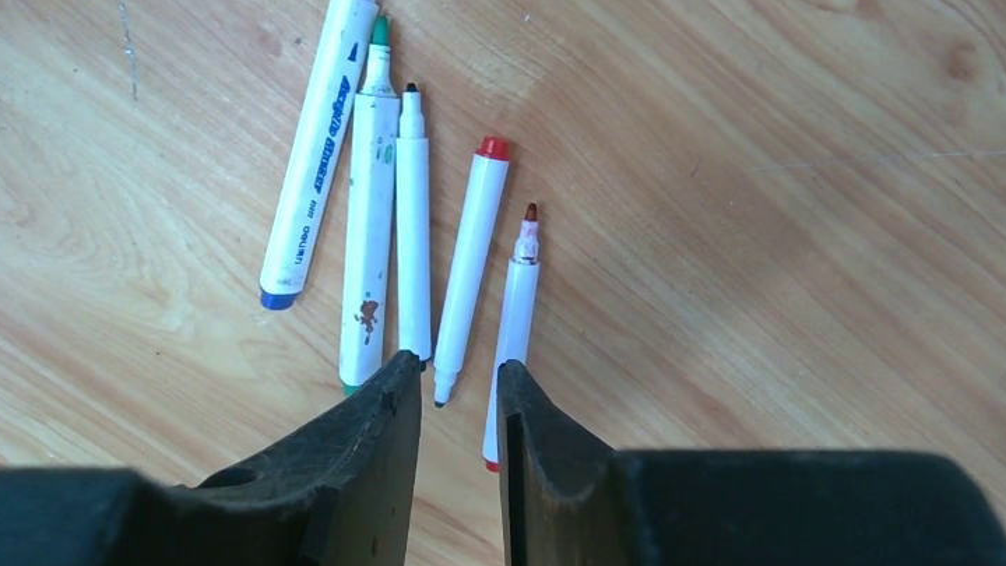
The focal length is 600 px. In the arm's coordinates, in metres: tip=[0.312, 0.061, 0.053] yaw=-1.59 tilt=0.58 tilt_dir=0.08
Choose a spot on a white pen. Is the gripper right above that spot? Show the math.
White pen: pixel (352, 10)
Spot straight below the gripper: (468, 324)
Offset right in the picture ≈ -0.028 m
Offset up in the picture ≈ 0.086 m
Picture right, in the arm's axes = (cos(yaw), sin(yaw)) = (cos(-1.59), sin(-1.59)) = (-0.019, -1.000)
Picture up, in the arm's axes = (-sin(yaw), cos(yaw)) = (1.000, -0.019)
Move = offset right * picture right + offset up * picture up = -0.028 * (-0.019, -1.000) + 0.086 * (1.000, -0.019) = (0.087, 0.026) m
Target = tip + move = (0.312, 0.061) + (0.087, 0.026) = (0.399, 0.087) m
Length of the move = sqrt(0.087^2 + 0.026^2) = 0.091 m
Lined up (within 0.02 m)? 0.091 >= 0.02, so no
